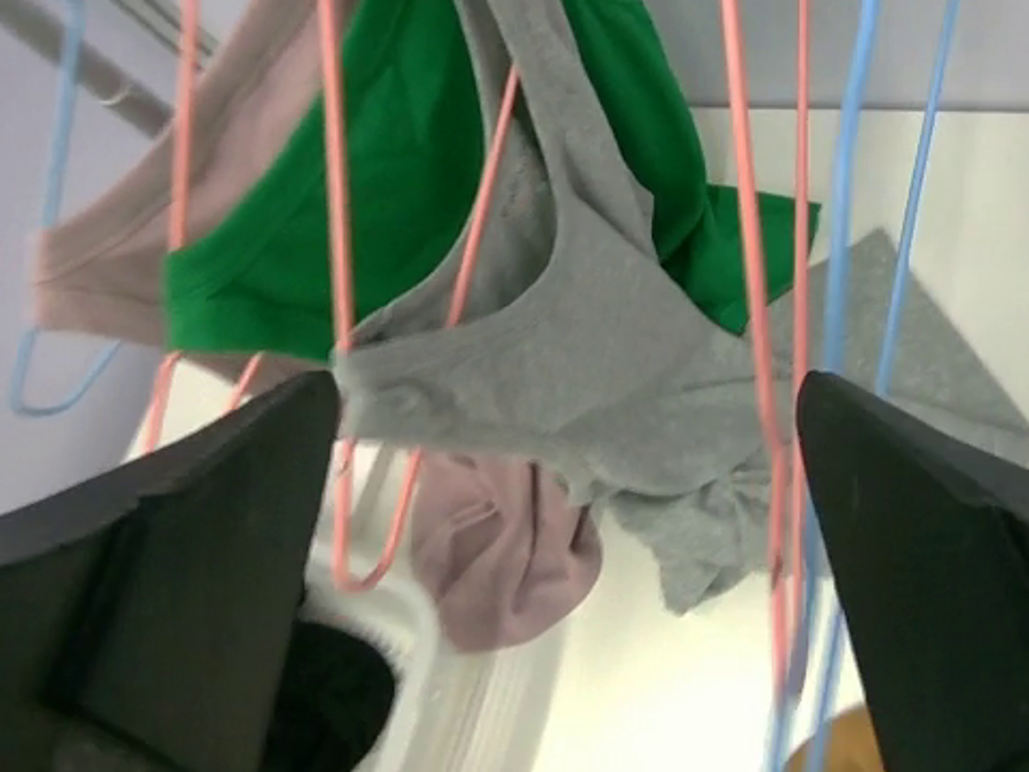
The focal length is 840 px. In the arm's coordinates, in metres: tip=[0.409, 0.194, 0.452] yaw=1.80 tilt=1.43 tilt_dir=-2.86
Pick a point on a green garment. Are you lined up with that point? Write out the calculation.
Green garment: pixel (249, 288)
Where the gripper would land, going straight down: (858, 663)
Gap right in the picture ≈ -0.194 m
Gap up in the picture ≈ 0.125 m
Picture right, in the arm's axes = (cos(yaw), sin(yaw)) = (cos(1.80), sin(1.80)) = (-0.227, 0.974)
Picture up, in the arm's axes = (-sin(yaw), cos(yaw)) = (-0.974, -0.227)
Move = gap right × picture right + gap up × picture up = -0.194 × (-0.227, 0.974) + 0.125 × (-0.974, -0.227) = (-0.078, -0.217) m
Goal = tip + move = (0.409, 0.194) + (-0.078, -0.217) = (0.331, -0.023) m
Length of the move = √((-0.078)² + (-0.217)²) = 0.231 m
Lined up (within 0.02 m)? 0.231 ≥ 0.02, so no
